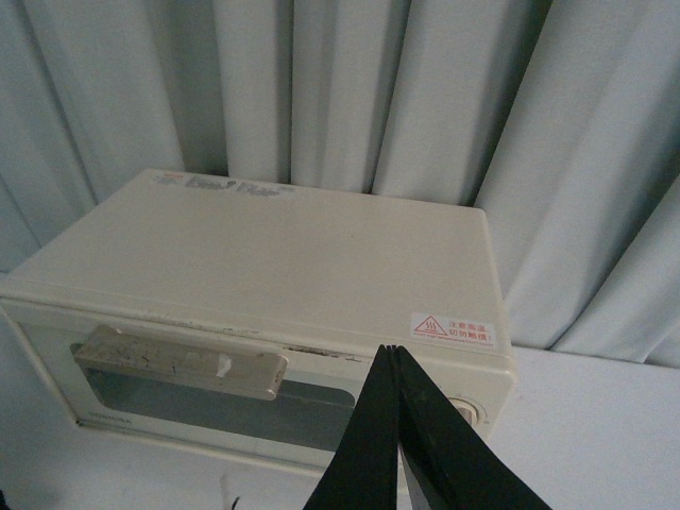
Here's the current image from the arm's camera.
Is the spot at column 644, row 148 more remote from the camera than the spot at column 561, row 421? Nope.
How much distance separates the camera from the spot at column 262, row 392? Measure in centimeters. 25.8 centimeters.
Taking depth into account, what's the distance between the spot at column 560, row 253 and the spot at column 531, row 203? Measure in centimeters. 8.1 centimeters.
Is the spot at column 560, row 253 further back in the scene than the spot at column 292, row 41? Yep.
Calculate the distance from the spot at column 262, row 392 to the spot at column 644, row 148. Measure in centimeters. 37.5 centimeters.
